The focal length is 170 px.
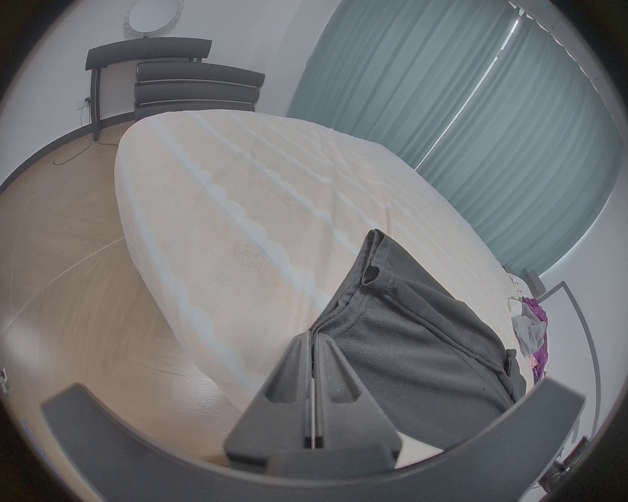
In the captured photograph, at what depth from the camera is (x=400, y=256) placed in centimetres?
19.4

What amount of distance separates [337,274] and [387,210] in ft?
0.647

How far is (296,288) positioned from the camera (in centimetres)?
12.4

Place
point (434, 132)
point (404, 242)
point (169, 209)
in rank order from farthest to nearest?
point (434, 132)
point (404, 242)
point (169, 209)

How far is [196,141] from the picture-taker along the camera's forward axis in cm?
18.5

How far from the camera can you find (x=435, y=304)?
0.180m

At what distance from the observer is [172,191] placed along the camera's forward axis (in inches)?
4.93

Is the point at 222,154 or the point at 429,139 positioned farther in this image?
the point at 429,139

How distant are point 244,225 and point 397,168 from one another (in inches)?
29.50

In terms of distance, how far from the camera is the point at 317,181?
0.782 ft

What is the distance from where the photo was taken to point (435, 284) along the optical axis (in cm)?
20.1

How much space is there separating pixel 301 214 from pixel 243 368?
145 millimetres

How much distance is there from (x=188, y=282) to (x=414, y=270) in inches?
9.33

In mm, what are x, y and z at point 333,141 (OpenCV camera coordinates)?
(60, -332, 456)

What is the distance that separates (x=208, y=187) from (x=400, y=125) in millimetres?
1783

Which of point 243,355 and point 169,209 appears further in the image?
point 169,209

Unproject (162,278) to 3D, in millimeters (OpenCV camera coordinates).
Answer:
(-112, 21, 99)

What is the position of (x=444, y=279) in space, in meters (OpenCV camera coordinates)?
(0.224, 0.050, 0.244)

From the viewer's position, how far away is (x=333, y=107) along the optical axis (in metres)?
1.506

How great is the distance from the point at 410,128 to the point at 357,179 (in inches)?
59.25

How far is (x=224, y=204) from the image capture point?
0.142m

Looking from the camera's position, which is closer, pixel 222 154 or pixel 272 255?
pixel 272 255

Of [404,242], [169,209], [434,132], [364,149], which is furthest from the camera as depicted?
[434,132]
